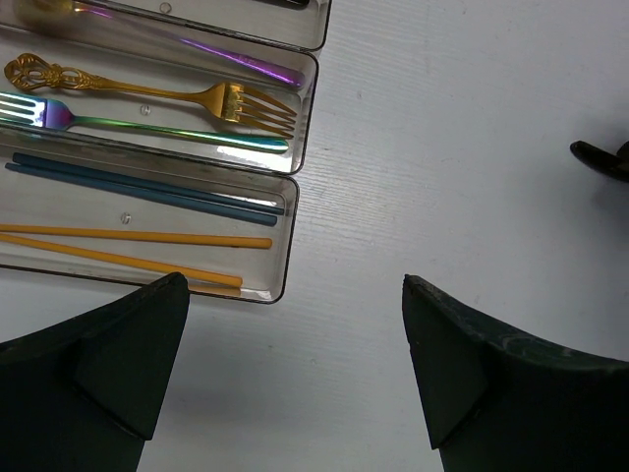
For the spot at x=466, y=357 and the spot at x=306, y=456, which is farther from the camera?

The spot at x=306, y=456.

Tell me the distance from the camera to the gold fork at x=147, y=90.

0.276 meters.

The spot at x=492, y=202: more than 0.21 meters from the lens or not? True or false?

True.

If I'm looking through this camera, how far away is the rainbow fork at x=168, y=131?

0.278 meters.

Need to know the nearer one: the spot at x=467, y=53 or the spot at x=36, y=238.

The spot at x=36, y=238.

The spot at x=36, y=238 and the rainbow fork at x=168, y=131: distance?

0.117 meters.

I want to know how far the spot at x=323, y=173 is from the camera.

0.298 meters.

